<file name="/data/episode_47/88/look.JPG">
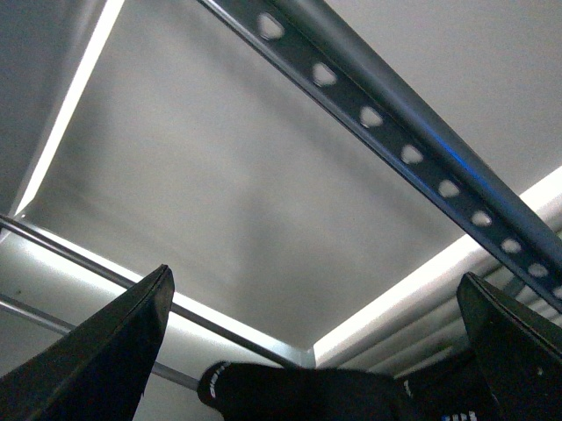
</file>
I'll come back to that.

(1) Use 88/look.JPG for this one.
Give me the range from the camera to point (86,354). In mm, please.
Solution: 66
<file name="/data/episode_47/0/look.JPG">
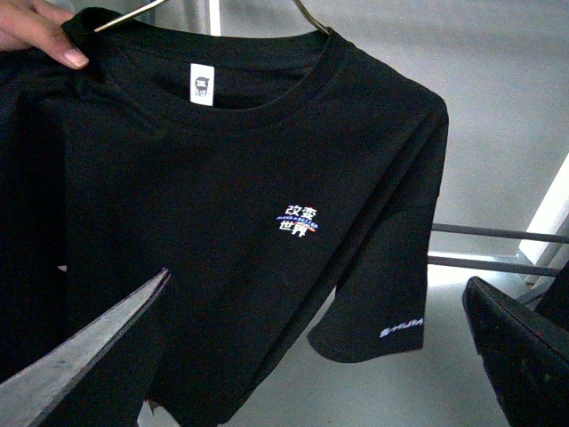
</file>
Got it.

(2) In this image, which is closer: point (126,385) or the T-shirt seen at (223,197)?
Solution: point (126,385)
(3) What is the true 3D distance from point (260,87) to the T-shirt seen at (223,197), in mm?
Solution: 96
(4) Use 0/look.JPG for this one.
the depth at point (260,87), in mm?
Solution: 280
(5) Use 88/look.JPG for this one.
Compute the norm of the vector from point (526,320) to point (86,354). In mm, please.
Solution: 92
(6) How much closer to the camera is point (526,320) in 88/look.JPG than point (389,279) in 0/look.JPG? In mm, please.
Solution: 289
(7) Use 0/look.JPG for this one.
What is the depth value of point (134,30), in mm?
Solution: 267
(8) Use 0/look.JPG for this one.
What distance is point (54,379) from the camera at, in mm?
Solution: 61
